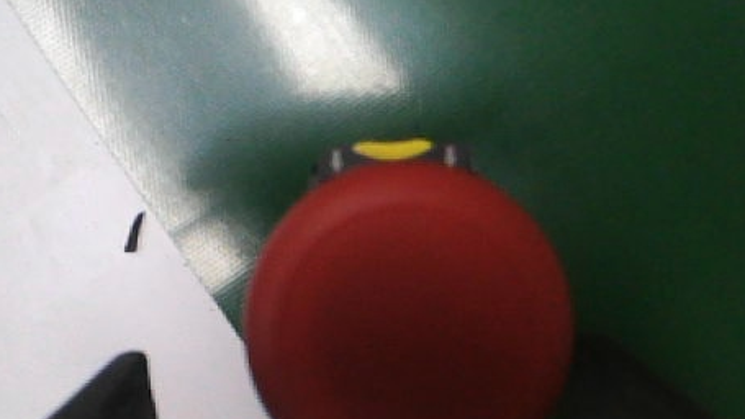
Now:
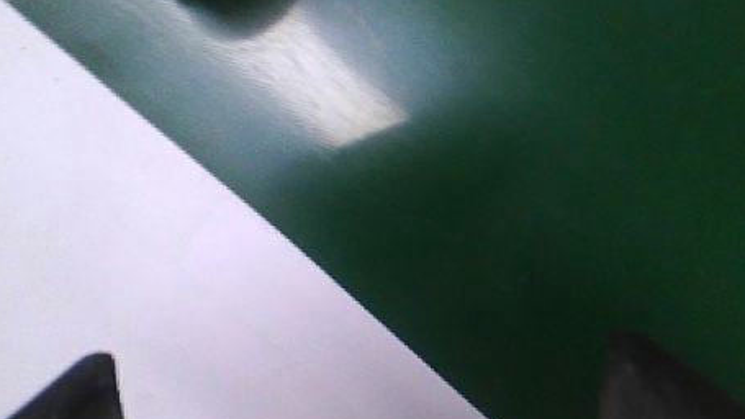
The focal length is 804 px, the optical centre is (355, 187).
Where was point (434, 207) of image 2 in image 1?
out of view
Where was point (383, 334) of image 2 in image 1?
out of view
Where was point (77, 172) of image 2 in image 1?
out of view
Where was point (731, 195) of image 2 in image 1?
out of view
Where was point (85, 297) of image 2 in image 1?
out of view
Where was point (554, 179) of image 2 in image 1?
out of view
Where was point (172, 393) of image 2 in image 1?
out of view
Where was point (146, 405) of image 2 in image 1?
out of view
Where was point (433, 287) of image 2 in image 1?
out of view
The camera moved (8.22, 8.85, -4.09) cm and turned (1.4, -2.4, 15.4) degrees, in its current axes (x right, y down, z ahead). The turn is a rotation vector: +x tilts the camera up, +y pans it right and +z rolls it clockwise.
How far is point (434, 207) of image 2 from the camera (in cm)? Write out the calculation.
In image 1: out of view, so can't triangulate
Depth ≈ 20.7 cm
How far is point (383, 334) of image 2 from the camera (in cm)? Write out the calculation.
In image 1: out of view, so can't triangulate
Depth ≈ 28.1 cm
